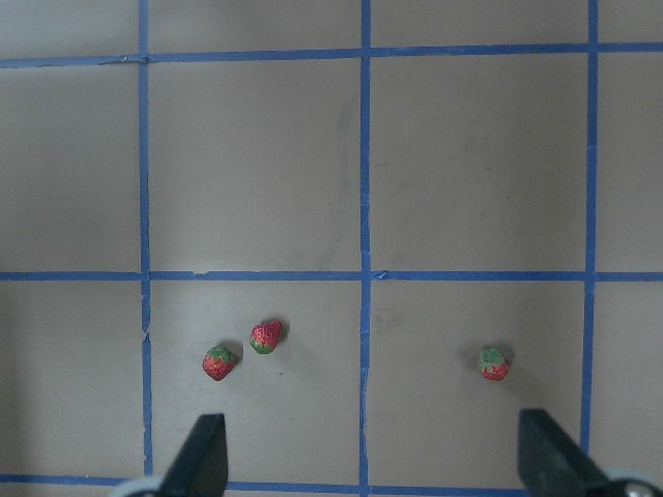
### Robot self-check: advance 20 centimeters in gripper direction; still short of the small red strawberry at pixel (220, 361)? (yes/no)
yes

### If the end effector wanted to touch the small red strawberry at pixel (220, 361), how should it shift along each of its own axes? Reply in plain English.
In the gripper's frame, the offset from the fingertips to the small red strawberry at pixel (220, 361) is 13.5 centimeters left, 9.5 centimeters down and 33.6 centimeters forward.

